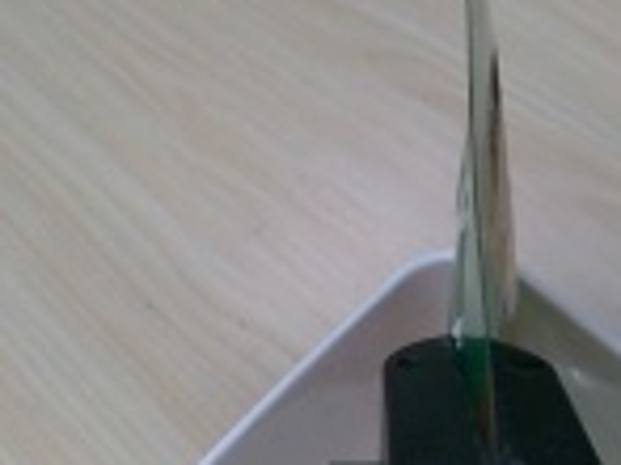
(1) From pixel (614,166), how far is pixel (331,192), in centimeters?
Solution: ~11.3cm
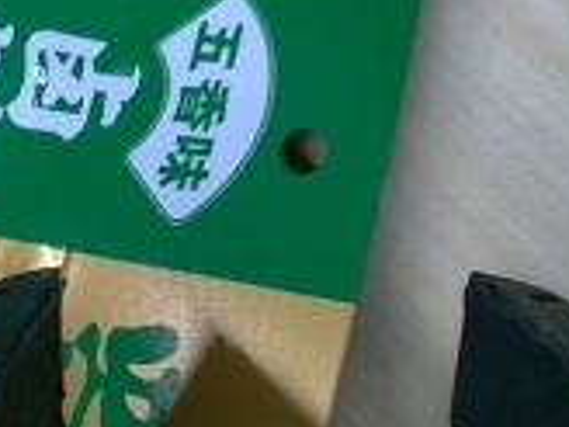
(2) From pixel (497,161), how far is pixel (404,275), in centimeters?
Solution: ~2.4cm
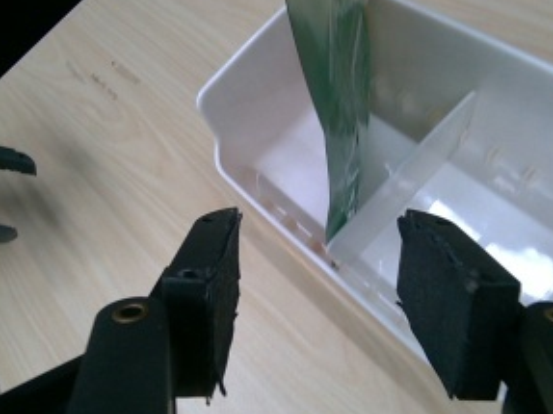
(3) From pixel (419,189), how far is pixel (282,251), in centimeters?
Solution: ~10.5cm
